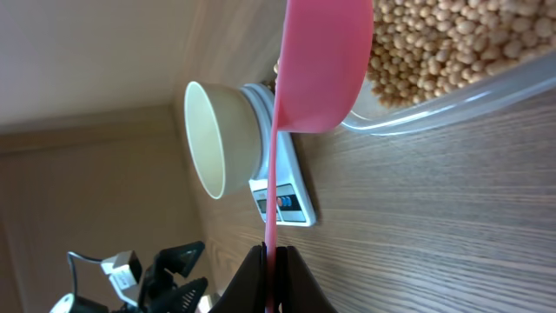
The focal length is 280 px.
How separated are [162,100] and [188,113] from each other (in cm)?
71.1

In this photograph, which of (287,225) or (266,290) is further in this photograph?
(287,225)

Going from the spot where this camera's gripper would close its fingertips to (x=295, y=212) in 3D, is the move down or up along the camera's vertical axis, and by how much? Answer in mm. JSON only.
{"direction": "down", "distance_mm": 42}

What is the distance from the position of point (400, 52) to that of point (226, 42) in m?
0.396

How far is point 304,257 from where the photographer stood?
42.2 cm

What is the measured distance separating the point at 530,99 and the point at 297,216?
27.8cm

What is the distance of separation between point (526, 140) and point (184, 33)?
0.718 m

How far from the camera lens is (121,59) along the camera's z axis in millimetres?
739

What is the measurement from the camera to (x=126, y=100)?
3.251 feet

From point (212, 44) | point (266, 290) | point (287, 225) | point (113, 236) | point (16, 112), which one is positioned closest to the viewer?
point (266, 290)

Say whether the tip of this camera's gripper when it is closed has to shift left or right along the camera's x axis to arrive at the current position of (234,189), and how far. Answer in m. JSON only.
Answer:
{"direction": "left", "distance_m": 0.054}

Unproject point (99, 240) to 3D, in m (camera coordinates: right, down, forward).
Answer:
(-0.626, 0.300, 0.995)

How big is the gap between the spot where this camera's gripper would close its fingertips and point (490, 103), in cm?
10.7

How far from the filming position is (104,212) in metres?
1.012

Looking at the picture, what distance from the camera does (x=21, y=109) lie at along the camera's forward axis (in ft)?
2.787

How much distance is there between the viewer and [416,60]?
17.6 cm

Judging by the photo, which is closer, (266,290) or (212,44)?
(266,290)

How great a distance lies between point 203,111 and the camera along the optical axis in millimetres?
451

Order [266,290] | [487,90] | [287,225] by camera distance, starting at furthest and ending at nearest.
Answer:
[287,225] > [487,90] > [266,290]

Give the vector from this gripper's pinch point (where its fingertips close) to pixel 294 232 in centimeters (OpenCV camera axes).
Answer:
(3.0, 8.3, 34.1)

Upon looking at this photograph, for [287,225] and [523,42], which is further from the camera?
[287,225]

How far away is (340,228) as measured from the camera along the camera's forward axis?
330mm

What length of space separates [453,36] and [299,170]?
0.235m

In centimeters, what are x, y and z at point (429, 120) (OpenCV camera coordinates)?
(7.7, -1.8, 13.9)

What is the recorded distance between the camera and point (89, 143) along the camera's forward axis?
40.17 inches

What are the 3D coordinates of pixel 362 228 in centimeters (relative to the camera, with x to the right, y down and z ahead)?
(9.3, 7.6, 29.7)

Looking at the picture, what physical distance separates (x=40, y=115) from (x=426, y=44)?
1.148 m
